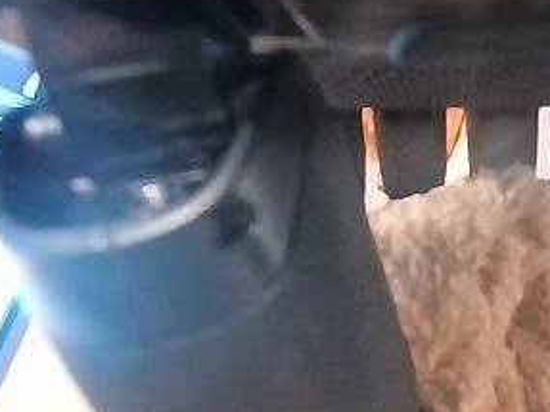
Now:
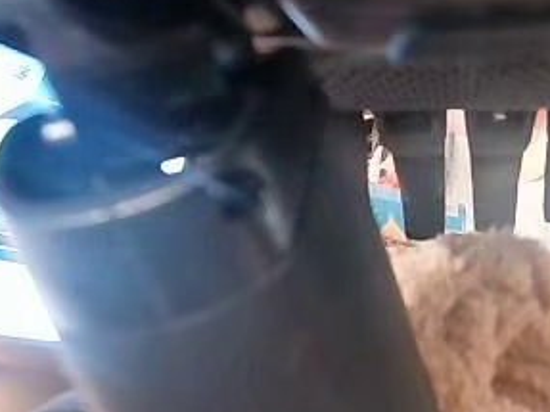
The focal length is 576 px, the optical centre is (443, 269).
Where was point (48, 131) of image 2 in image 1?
on the gripper
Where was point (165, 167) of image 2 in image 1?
moved
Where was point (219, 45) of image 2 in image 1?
on the gripper
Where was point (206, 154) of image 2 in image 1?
moved
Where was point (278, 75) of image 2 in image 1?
on the gripper
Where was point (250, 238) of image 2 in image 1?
moved
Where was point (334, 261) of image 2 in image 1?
on the gripper
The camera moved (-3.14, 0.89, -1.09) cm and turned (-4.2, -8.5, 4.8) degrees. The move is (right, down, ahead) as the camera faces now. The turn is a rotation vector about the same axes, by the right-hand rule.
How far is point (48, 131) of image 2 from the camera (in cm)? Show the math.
In image 1: it moves with the camera, so can't triangulate
Depth ≈ 5.5 cm
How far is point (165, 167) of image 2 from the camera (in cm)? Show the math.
In image 1: it moved, so can't triangulate
Depth ≈ 5.5 cm
